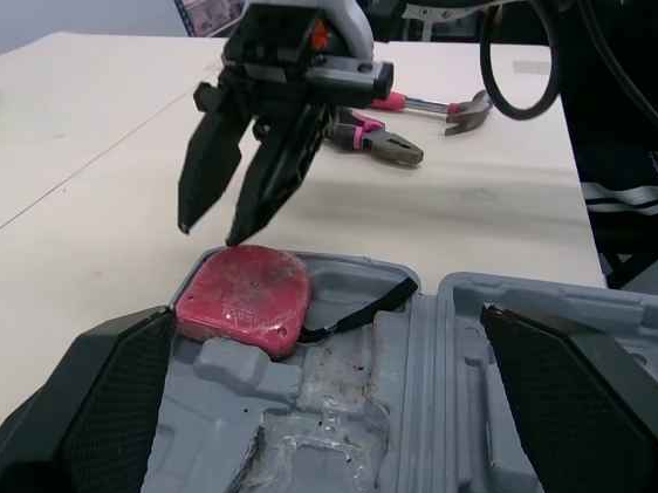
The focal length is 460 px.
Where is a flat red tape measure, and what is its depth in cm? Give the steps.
Pixel: (244, 295)
Opposite edges: (189, 284), (306, 311)
Size in pixels = √((306 − 189)² + (311 − 284)²) = 120 px
Real size ≈ 6.1 cm
Depth = focal length × real size ÷ size in pixels = 460 × 6.1 ÷ 120 = 23.4 cm
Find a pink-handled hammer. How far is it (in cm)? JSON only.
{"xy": [453, 108], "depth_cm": 41.4}
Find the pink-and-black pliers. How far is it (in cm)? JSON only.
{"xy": [379, 137], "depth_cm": 37.6}
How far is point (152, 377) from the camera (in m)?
0.09
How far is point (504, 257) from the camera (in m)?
0.27
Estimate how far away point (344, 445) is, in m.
0.18
